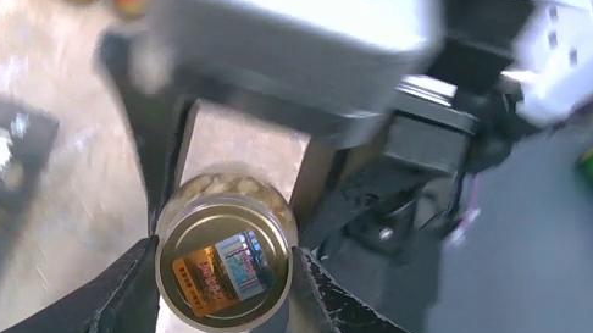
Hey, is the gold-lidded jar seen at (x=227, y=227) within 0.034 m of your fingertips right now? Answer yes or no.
yes
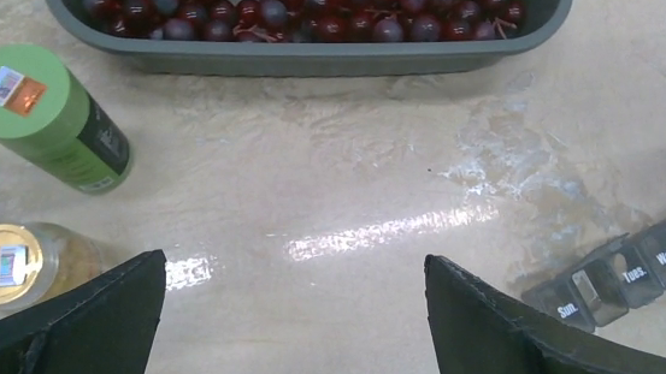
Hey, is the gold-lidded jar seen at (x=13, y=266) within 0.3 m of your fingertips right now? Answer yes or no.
yes
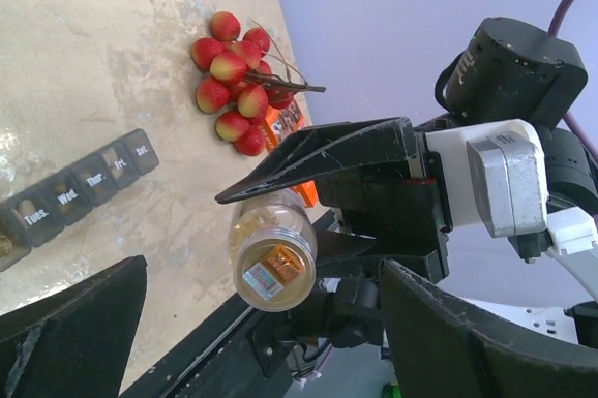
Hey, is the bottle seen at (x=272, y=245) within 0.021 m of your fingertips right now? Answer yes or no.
no
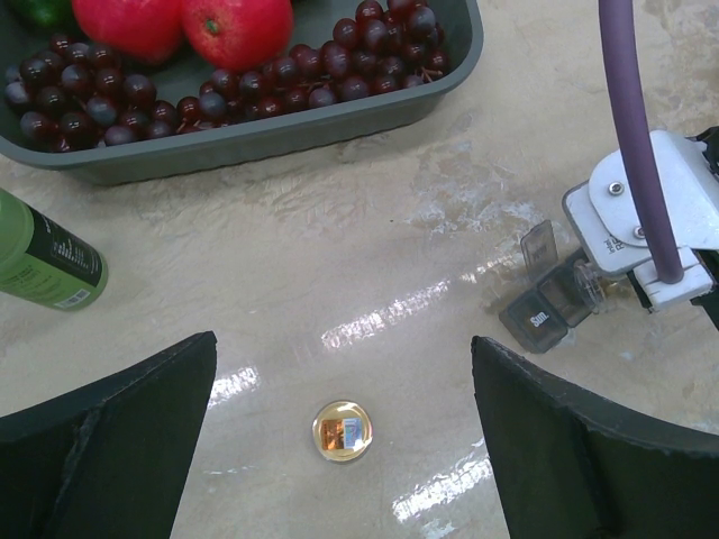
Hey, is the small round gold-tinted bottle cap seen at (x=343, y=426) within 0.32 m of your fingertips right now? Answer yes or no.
yes
